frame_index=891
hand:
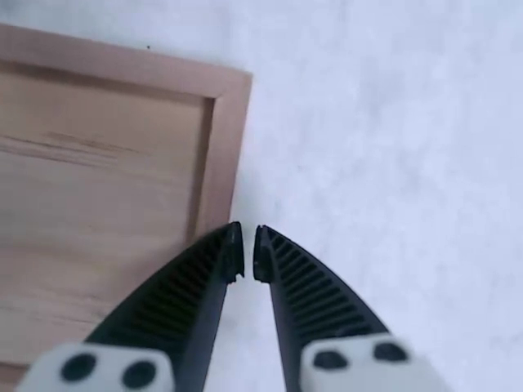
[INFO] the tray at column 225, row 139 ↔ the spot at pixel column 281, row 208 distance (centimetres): 3.5
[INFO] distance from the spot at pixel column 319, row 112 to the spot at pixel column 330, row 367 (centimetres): 9.1
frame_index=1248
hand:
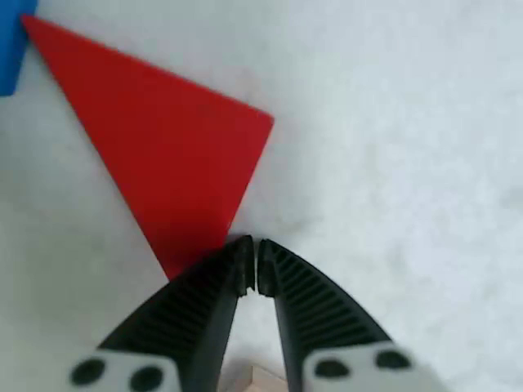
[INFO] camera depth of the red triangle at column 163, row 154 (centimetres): 11.8
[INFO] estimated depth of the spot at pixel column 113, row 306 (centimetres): 13.9
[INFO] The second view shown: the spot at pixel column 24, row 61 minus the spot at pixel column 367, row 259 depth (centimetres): -2.5
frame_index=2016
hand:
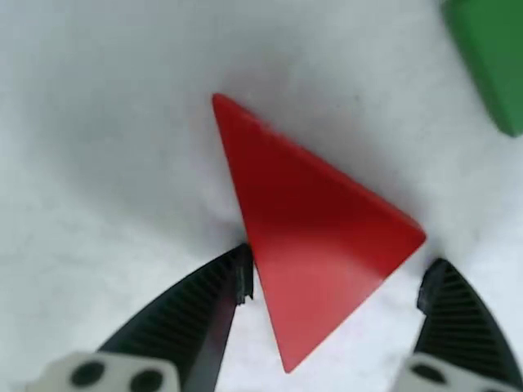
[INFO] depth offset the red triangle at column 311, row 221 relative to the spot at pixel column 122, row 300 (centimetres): -2.5
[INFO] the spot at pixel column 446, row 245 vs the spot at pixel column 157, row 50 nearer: spot at pixel column 157, row 50
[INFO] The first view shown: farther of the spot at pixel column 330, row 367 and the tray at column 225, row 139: tray at column 225, row 139
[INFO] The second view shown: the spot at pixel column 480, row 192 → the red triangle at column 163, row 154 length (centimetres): 10.6
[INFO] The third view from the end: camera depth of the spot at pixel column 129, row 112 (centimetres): 13.1
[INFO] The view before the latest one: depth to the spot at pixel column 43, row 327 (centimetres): 14.1
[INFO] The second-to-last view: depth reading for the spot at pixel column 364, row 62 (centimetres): 11.2
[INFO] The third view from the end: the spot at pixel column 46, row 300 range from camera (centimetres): 14.1
